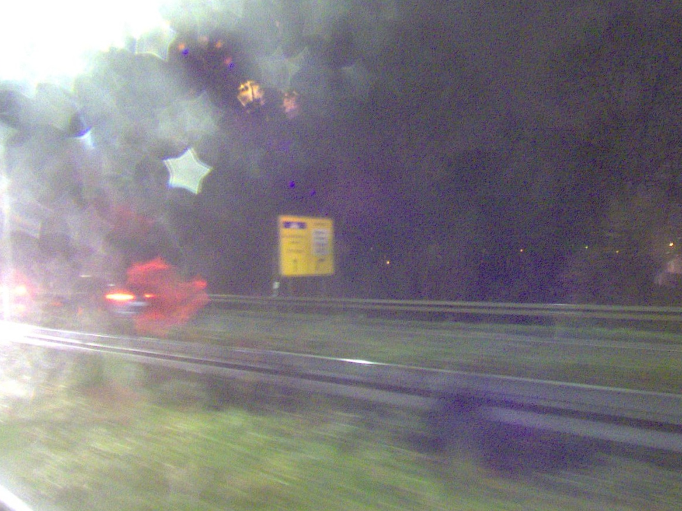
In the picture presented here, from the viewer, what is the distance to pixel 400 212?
130ft

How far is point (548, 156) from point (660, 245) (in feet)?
78.2

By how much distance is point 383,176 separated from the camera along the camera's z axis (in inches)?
1352

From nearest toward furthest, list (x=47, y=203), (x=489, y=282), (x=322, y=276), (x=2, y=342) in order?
(x=2, y=342) → (x=489, y=282) → (x=322, y=276) → (x=47, y=203)

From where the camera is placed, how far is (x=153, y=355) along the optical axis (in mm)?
6435

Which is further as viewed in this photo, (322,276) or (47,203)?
(47,203)

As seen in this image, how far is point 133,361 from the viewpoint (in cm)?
668

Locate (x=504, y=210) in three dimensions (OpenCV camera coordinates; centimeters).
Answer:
(1282, -341, 4521)

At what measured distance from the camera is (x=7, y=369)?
8291 mm

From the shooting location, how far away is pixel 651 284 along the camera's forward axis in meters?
18.9

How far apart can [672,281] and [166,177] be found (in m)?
55.4

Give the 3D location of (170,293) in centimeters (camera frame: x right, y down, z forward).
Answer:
(-486, 107, 1684)

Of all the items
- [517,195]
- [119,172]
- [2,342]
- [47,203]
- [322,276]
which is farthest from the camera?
[119,172]

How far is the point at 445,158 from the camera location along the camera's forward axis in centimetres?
3678

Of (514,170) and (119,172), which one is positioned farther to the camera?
(119,172)

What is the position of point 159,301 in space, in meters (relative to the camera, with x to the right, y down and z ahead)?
(-5.15, 1.28, 16.75)

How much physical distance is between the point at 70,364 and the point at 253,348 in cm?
361

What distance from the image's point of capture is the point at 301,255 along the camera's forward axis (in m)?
22.4

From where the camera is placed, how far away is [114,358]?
6944 millimetres

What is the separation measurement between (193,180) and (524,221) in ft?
125

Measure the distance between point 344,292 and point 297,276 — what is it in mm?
2599

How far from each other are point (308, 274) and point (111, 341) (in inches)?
622

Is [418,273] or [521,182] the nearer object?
[418,273]
